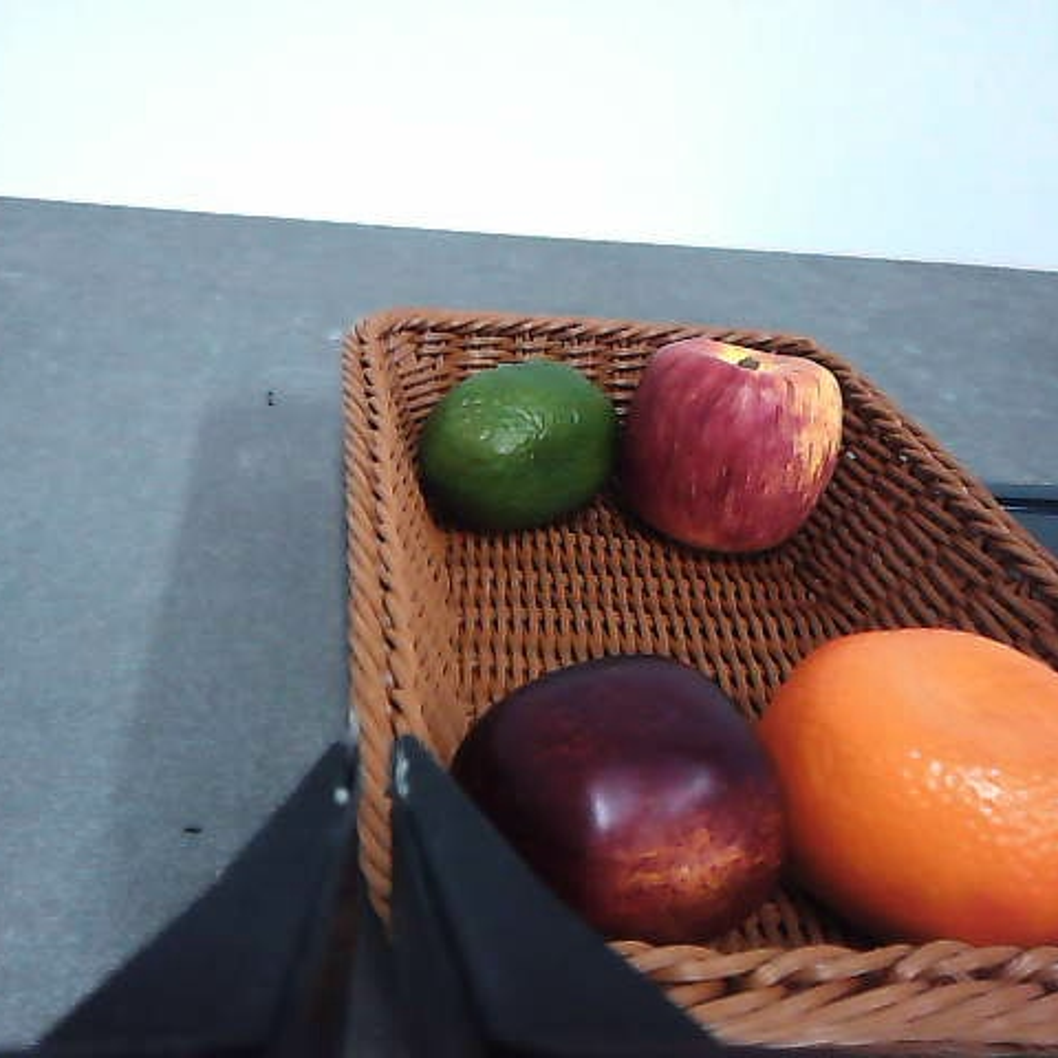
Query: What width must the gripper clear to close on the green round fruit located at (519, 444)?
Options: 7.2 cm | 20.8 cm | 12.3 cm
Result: 7.2 cm
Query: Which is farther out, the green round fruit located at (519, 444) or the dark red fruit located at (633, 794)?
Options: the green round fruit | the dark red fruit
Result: the green round fruit
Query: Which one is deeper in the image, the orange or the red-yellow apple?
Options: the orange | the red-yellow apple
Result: the red-yellow apple
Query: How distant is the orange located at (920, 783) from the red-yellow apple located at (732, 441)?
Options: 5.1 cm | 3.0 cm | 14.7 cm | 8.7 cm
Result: 14.7 cm
